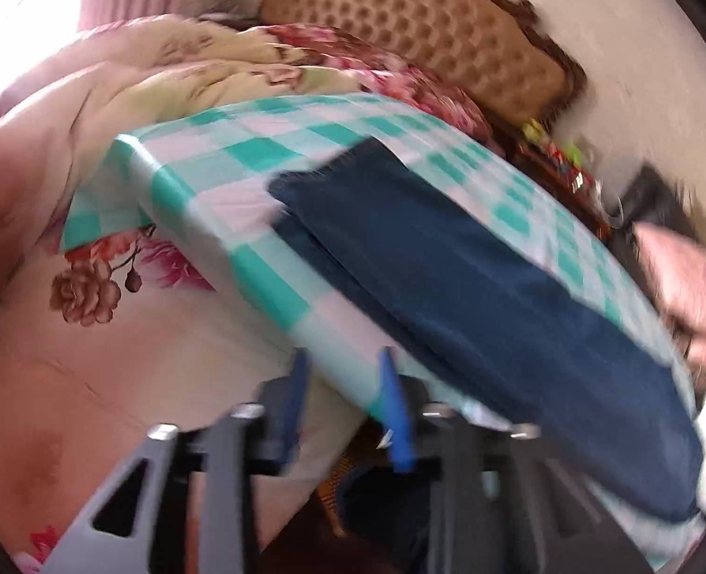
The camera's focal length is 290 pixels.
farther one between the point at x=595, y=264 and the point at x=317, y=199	point at x=595, y=264
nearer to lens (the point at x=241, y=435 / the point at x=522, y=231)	point at x=241, y=435
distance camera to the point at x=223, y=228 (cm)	17
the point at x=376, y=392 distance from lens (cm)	15
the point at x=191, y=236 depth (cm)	18
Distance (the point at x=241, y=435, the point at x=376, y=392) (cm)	10
